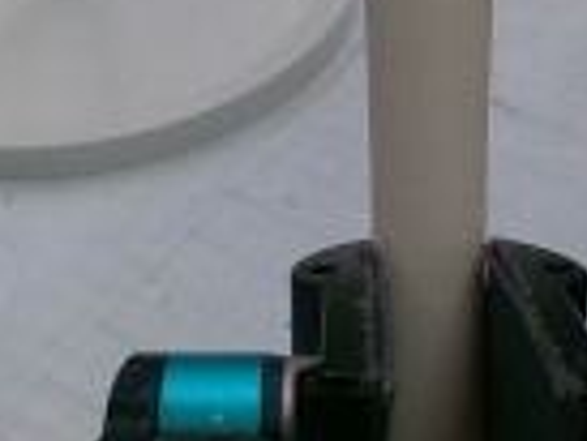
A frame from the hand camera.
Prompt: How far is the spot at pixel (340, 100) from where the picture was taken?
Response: The spot at pixel (340, 100) is at a depth of 304 millimetres.

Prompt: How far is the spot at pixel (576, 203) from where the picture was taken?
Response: The spot at pixel (576, 203) is at a depth of 269 millimetres.

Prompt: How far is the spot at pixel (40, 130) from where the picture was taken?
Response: The spot at pixel (40, 130) is at a depth of 283 millimetres.

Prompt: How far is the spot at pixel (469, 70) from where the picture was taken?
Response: The spot at pixel (469, 70) is at a depth of 90 millimetres.

